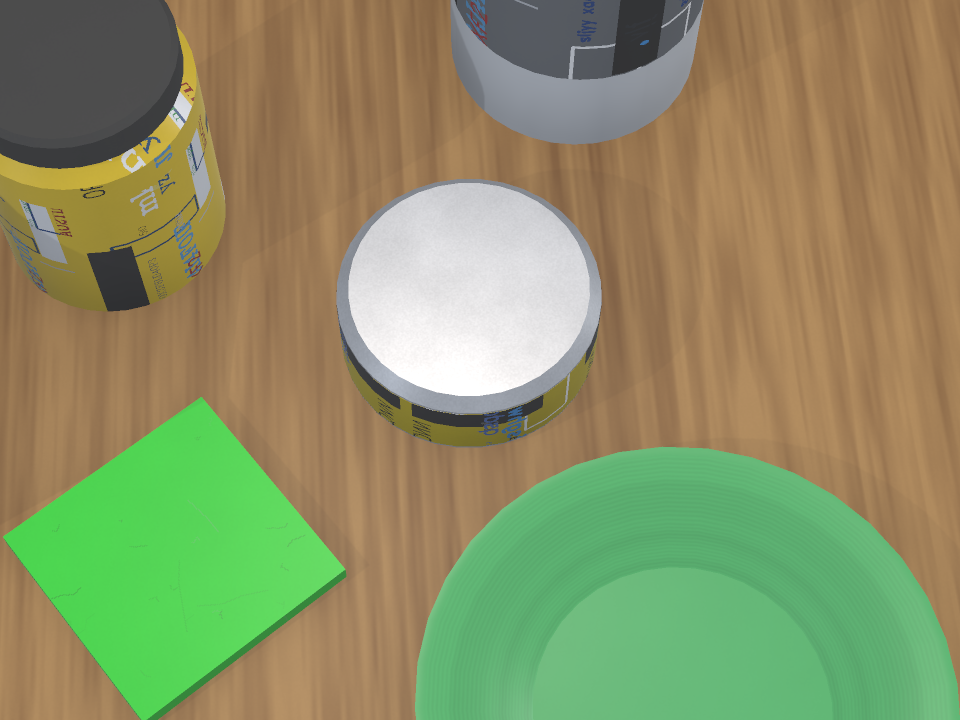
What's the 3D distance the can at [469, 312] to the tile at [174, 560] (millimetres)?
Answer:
121 mm
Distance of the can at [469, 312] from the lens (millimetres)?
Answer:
607 mm
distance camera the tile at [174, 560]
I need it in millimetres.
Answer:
600 mm
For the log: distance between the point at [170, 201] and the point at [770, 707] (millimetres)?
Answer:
241 mm
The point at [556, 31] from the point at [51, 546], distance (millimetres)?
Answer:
229 mm
